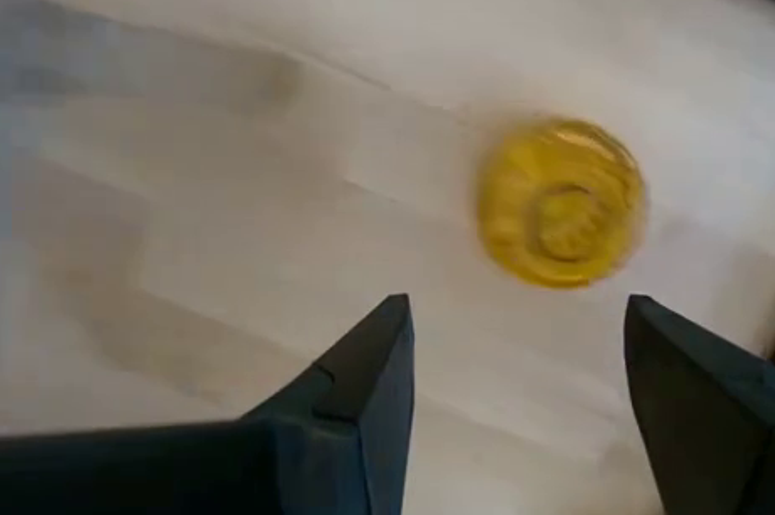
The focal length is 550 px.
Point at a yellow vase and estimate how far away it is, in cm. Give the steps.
Pixel: (561, 201)
Edge pixels: (561, 120), (561, 286)
Size in the image = 286 − 120 = 166 px
Real size ≈ 8.0 cm
Distance from the camera = focal length × real size ÷ size in the image = 550 × 8.0 ÷ 166 = 26.5 cm
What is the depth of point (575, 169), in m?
0.254
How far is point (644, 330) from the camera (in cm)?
9.3
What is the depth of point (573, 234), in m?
0.261
